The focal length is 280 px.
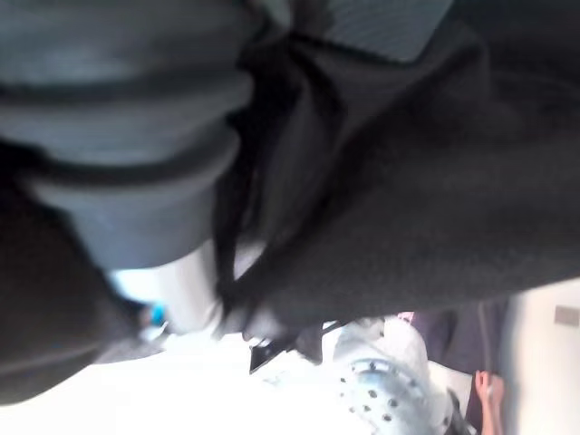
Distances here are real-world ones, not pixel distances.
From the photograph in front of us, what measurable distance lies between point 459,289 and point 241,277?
6.6cm

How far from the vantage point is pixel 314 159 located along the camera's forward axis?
0.086 m

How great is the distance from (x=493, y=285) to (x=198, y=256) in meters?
0.087

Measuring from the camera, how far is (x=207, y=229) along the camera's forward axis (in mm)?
76

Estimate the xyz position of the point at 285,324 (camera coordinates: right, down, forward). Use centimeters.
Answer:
(0.3, 3.0, 9.0)

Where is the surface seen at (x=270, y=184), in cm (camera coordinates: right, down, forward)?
(-0.2, -1.4, 8.6)

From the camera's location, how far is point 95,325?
0.260 ft

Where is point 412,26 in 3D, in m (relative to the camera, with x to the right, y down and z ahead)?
(0.034, -0.051, 0.071)

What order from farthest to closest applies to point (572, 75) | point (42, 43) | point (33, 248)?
point (572, 75), point (33, 248), point (42, 43)

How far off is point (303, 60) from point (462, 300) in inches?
3.15

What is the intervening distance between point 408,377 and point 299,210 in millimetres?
176

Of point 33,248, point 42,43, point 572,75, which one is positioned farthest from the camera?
point 572,75

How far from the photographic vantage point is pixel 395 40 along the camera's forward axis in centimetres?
7.2

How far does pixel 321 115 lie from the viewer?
0.266 feet

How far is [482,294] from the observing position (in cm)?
8.4

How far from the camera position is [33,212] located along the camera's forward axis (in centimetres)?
6.8

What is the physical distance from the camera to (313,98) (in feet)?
0.258

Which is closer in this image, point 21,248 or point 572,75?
point 21,248

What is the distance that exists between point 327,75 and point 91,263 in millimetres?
79

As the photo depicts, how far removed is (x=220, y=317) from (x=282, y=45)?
0.084 m

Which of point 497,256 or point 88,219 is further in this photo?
point 497,256

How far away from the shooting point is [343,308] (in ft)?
0.276
